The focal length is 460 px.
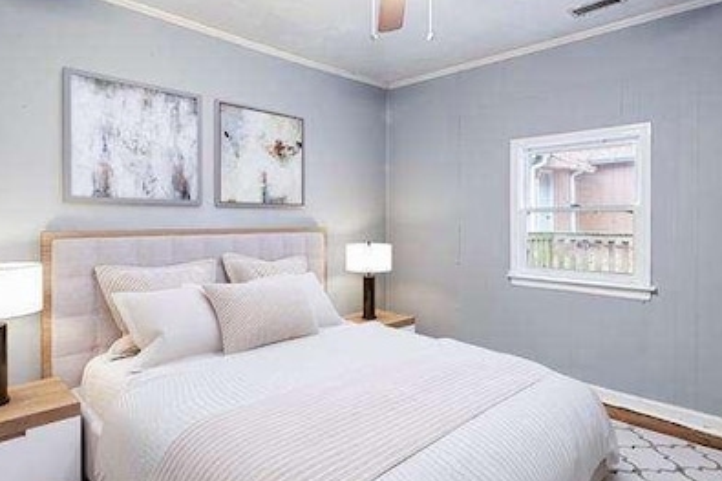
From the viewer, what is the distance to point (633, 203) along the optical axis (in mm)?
3016

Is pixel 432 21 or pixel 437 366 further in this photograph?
pixel 432 21

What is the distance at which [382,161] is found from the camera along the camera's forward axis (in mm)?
4501

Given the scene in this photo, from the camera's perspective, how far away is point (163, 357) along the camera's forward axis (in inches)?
97.0

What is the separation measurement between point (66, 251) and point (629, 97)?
3.58 m

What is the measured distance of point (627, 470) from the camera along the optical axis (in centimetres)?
235

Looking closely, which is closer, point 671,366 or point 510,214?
point 671,366

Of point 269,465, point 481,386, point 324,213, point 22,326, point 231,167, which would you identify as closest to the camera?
point 269,465

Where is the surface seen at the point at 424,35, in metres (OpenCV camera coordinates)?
(0.48, -1.50, 3.24)

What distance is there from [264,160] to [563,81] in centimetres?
234

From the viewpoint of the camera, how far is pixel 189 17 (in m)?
3.09

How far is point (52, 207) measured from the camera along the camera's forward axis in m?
2.74

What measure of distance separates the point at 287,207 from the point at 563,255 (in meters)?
2.20

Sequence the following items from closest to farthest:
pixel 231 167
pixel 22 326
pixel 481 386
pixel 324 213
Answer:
pixel 481 386, pixel 22 326, pixel 231 167, pixel 324 213

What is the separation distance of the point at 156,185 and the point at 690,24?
139 inches

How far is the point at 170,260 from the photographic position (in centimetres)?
307

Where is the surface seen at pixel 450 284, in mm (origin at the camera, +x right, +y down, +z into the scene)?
(812, 373, 4070)

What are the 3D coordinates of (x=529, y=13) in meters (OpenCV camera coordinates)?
(1.10, -1.48, 2.84)

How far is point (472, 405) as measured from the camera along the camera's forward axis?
72.4 inches

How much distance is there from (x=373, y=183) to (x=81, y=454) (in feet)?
9.70

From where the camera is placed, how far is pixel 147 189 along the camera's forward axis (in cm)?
305

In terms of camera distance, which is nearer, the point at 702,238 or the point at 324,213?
the point at 702,238

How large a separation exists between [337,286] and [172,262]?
4.86ft
